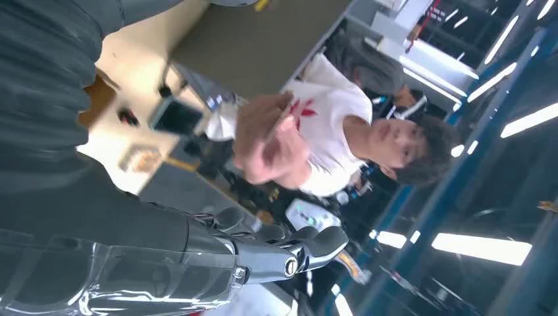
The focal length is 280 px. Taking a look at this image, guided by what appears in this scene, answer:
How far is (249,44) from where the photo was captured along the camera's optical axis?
0.39 m

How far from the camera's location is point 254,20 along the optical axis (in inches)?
16.05

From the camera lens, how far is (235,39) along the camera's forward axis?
0.41 m

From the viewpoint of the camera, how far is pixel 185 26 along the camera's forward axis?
45.0cm

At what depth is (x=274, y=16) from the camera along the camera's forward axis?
397 millimetres

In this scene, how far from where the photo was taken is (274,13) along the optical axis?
39.9 cm

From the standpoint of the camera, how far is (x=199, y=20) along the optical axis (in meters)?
0.45

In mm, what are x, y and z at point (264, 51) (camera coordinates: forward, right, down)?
(379, -18, -148)

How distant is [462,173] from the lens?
2847 mm

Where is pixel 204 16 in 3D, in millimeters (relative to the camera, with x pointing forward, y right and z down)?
(450, -117, -233)

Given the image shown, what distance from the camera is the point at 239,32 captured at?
16.10 inches
